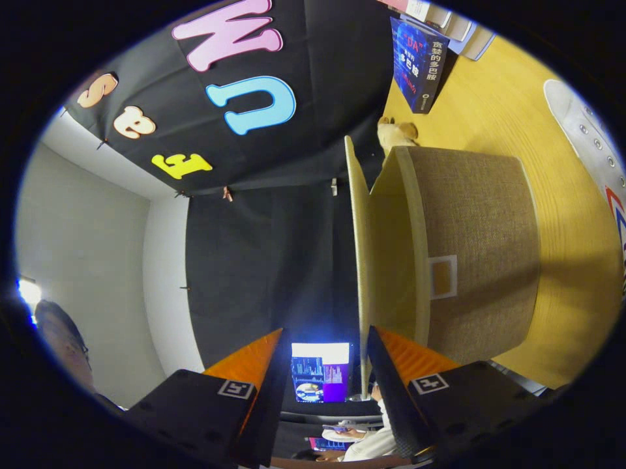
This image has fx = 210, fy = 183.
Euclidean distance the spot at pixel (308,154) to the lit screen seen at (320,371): 50 inches
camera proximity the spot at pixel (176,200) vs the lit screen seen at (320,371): the lit screen seen at (320,371)
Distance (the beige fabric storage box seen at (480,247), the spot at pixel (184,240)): 63 inches
